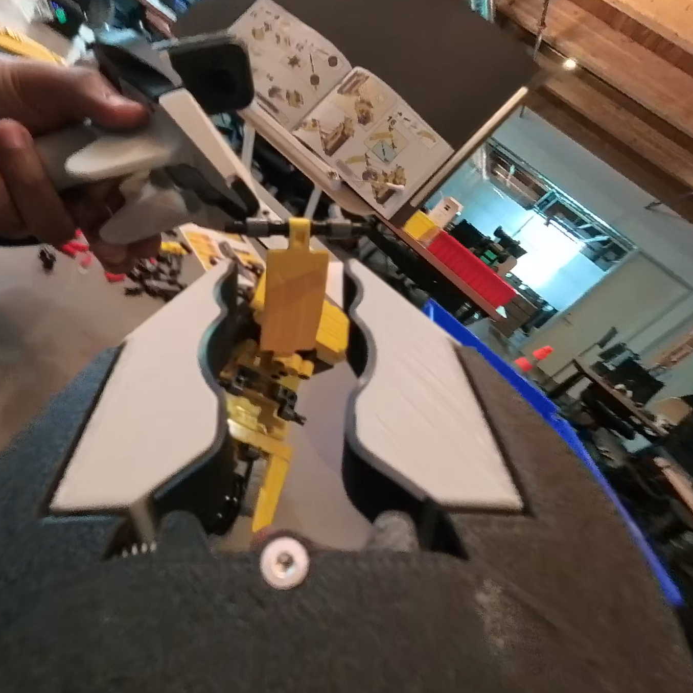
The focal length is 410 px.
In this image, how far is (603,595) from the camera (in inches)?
2.42

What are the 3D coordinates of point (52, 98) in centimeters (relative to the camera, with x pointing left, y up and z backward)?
(13.2, 11.2, -15.8)

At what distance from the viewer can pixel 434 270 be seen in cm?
189.8

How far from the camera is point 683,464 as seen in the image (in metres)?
3.446

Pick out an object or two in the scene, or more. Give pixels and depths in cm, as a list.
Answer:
- yellow panel (293, 307): 15.2 cm
- axle (330, 226): 14.6 cm
- open instruction booklet (340, 111): 51.5 cm

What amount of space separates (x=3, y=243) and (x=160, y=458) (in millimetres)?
202

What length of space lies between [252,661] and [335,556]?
0.049 ft

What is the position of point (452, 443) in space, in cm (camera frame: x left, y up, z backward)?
(-1.8, -1.6, -7.8)

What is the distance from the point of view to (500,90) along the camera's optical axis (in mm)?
535

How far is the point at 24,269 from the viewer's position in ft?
0.786

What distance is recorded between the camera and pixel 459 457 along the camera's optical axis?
76 millimetres

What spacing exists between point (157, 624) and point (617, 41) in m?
6.292

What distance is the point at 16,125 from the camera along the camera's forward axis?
15.2cm

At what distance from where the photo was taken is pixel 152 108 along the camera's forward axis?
155mm
